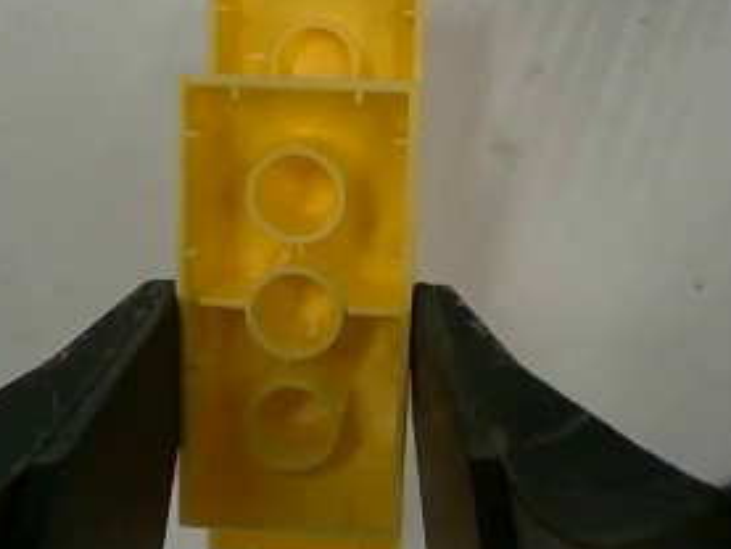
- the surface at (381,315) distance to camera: 0.14 m
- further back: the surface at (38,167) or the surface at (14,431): the surface at (38,167)
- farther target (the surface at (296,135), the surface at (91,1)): the surface at (91,1)
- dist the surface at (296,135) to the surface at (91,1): 0.08 m
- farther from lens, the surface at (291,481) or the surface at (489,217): the surface at (489,217)
